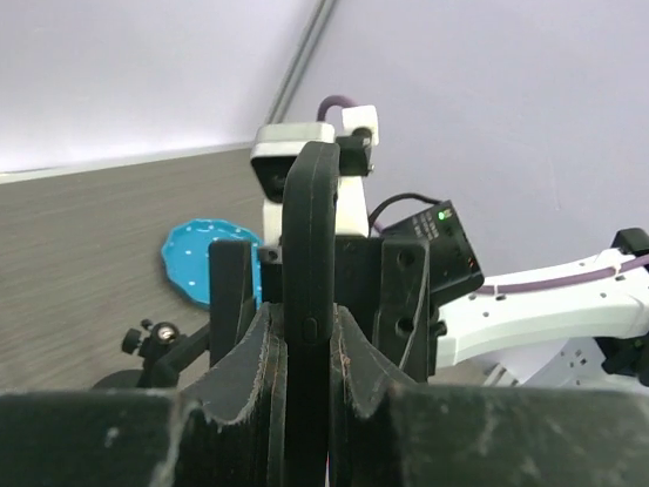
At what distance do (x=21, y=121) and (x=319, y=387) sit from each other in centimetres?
75.2

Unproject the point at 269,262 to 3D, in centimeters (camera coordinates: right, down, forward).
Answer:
(-3.0, 1.0, 25.3)

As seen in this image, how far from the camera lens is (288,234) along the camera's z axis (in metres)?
0.111

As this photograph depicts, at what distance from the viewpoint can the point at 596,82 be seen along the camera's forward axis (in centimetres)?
69.1

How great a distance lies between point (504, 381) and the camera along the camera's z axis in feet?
2.887

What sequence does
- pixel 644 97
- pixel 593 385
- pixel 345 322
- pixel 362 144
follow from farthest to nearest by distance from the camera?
pixel 644 97 → pixel 593 385 → pixel 362 144 → pixel 345 322

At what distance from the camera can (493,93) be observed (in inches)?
30.89

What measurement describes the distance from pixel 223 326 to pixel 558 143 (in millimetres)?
697

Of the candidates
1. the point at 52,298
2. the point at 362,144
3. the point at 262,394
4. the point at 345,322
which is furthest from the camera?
the point at 52,298

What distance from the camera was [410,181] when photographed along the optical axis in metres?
0.919

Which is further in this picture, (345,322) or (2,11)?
(2,11)

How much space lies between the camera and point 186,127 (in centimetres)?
92.5

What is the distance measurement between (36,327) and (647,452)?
64.3cm

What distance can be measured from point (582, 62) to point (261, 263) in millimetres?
672

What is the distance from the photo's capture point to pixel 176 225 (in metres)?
0.774

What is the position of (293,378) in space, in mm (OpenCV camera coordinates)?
(-8, 33, 112)

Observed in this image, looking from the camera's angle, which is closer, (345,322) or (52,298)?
(345,322)

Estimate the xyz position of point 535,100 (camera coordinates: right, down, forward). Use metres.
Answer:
(0.339, -0.229, 0.747)

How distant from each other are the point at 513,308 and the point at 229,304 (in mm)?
248

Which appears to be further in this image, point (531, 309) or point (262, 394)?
point (531, 309)

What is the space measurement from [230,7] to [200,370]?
0.605m

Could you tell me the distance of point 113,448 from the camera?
0.101 feet

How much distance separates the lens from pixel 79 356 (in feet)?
1.795
